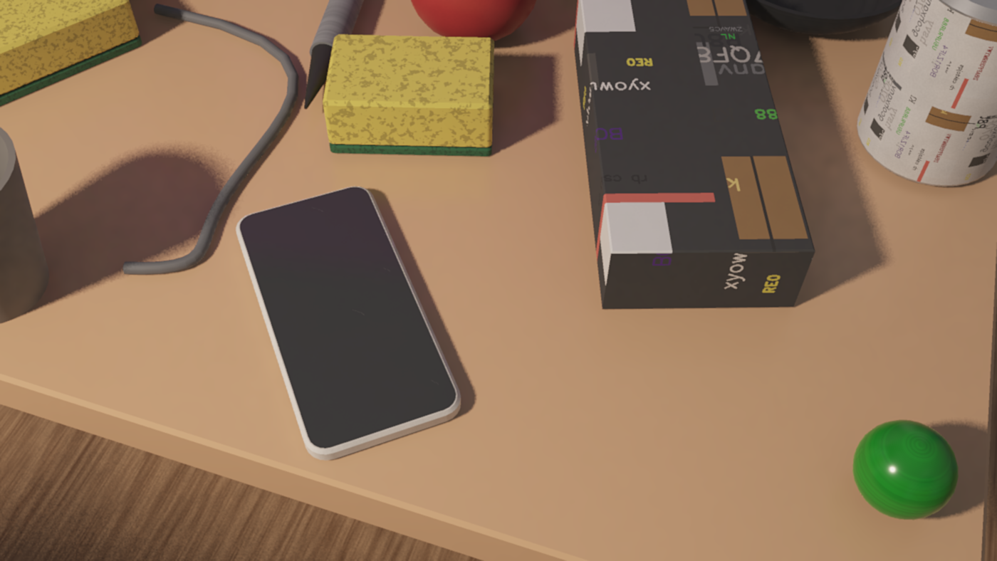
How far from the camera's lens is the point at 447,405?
453 millimetres

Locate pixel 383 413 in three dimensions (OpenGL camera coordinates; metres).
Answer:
(-0.049, -0.057, -0.450)

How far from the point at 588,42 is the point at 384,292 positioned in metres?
0.18

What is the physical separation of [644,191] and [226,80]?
0.26 meters

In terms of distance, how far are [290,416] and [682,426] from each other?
0.560ft

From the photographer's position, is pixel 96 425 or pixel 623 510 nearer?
pixel 623 510

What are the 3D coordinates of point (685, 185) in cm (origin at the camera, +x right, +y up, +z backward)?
(8.7, 4.4, -48.9)

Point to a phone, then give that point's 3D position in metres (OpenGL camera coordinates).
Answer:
(345, 323), at (-0.070, -0.020, -0.479)

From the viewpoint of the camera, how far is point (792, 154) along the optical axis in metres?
0.56

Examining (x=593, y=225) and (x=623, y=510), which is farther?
(x=593, y=225)

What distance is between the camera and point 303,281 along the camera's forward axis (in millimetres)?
494

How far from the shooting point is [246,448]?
448 mm

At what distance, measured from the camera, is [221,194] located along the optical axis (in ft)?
1.74

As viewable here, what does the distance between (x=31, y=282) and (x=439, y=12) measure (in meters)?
0.25

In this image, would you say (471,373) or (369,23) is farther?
(369,23)

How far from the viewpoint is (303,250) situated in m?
0.51

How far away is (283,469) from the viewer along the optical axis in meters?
0.44

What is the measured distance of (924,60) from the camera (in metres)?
0.50
